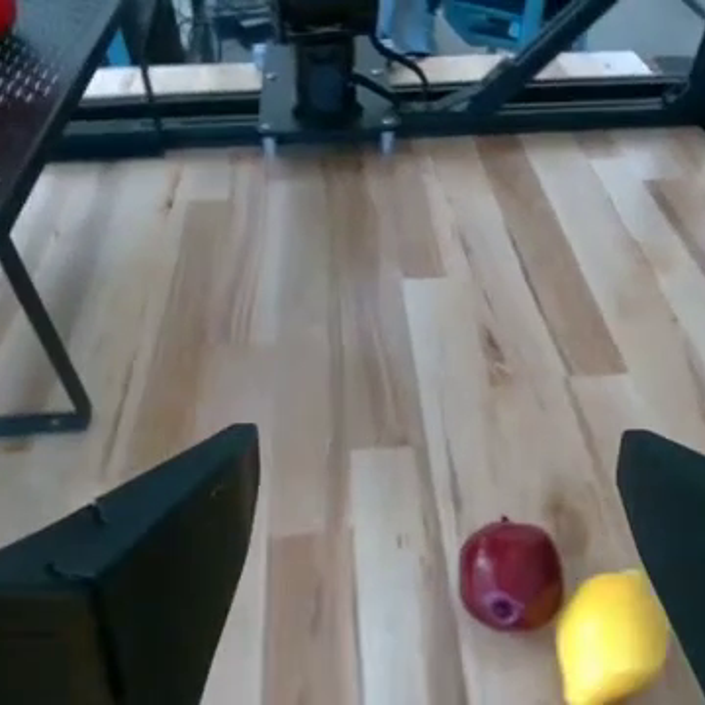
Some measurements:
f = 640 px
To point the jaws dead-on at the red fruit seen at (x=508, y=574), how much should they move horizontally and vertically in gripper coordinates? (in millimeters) The gripper should go 40 millimeters to the right and 120 millimeters down.
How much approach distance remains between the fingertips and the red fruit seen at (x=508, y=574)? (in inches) 4.8 inches more.
